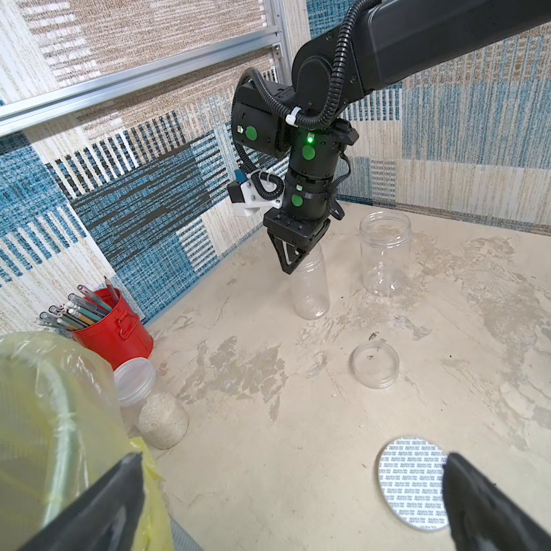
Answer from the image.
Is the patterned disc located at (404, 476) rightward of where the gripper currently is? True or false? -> True.
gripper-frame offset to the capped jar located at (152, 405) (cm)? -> 19.0 cm left, 24.7 cm down, 22.4 cm forward.
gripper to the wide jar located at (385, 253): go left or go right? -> Right.
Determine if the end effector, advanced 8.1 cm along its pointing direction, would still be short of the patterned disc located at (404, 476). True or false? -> True.
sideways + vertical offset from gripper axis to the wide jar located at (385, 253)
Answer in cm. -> 14.5 cm right, 12.2 cm down.
